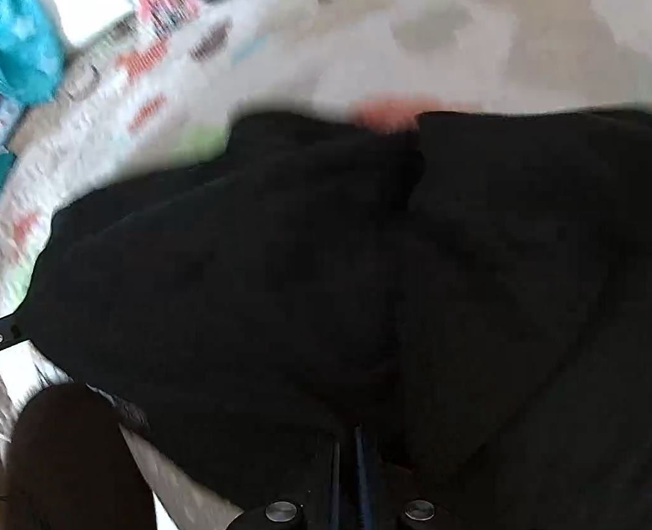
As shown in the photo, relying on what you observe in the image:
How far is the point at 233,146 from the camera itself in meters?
0.239

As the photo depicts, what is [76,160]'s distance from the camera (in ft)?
1.522

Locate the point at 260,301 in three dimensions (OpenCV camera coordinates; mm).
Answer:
(-28, 15, 165)

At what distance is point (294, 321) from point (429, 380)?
0.195ft

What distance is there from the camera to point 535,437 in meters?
0.114

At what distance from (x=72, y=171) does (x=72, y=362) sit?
0.384 metres

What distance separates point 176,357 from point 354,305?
8.7 cm

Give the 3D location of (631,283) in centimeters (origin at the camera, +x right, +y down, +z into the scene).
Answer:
(12.5, 0.2, 12.4)

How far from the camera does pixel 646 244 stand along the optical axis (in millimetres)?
124

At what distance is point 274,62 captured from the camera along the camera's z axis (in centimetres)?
32.3

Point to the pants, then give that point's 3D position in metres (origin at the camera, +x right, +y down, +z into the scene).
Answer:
(408,290), at (0.032, 0.010, 0.151)

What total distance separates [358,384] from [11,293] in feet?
1.668

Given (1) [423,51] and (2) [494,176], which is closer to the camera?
(2) [494,176]

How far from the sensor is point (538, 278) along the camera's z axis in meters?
0.135

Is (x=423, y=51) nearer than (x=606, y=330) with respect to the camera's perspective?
No

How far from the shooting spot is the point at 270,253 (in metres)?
0.170

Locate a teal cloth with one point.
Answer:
[5,44]

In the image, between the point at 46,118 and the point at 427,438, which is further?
the point at 46,118

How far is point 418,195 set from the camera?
0.553ft
